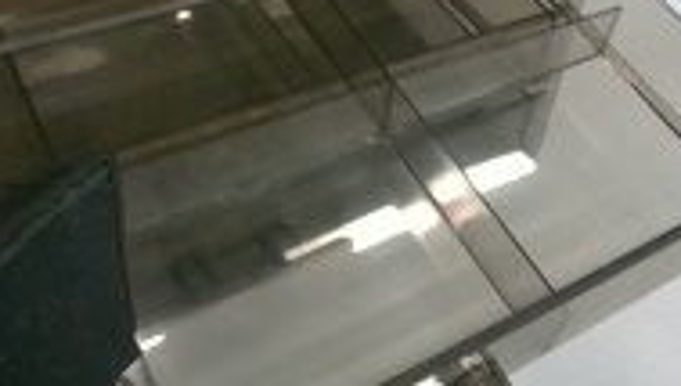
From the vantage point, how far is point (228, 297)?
244 millimetres

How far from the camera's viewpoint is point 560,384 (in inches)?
8.96

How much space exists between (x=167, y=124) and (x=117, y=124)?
0.011 meters

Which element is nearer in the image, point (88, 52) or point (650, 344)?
point (88, 52)

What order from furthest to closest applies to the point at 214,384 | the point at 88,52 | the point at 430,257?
the point at 430,257 > the point at 214,384 > the point at 88,52

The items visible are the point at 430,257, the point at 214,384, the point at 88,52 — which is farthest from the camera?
the point at 430,257

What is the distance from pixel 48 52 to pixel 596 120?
0.210 meters

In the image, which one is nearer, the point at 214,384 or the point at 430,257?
the point at 214,384

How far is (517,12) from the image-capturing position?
0.711 feet

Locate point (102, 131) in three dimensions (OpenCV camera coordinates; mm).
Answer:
(-51, -14, 178)

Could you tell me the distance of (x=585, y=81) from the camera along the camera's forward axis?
31.4 cm

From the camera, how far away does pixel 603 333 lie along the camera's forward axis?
0.784 ft

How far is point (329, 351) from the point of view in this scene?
23.3cm

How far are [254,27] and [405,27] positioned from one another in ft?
0.144

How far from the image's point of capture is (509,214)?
0.267m

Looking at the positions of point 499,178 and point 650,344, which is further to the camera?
point 499,178

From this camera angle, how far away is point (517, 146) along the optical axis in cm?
26.9

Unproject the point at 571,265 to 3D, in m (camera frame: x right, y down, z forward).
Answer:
(0.077, 0.024, 0.255)

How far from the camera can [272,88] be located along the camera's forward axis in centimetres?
19.3

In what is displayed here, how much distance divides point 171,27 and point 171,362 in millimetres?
103

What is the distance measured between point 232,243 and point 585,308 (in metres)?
0.111

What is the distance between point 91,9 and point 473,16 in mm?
102

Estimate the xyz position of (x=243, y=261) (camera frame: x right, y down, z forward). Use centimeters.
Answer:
(-2.8, 2.0, 23.6)
